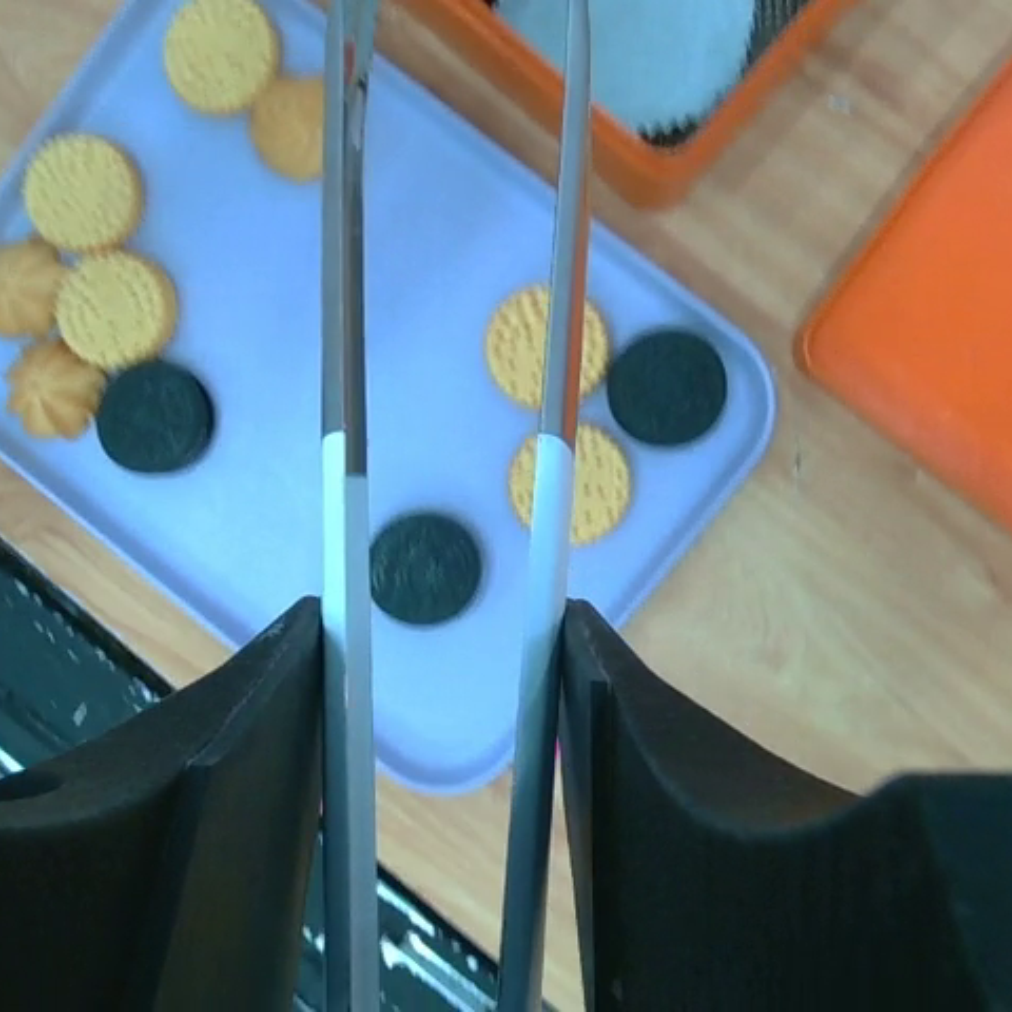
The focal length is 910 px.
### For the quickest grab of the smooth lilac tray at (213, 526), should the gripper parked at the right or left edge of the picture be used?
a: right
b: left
b

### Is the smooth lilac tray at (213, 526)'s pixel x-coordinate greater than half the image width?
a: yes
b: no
b

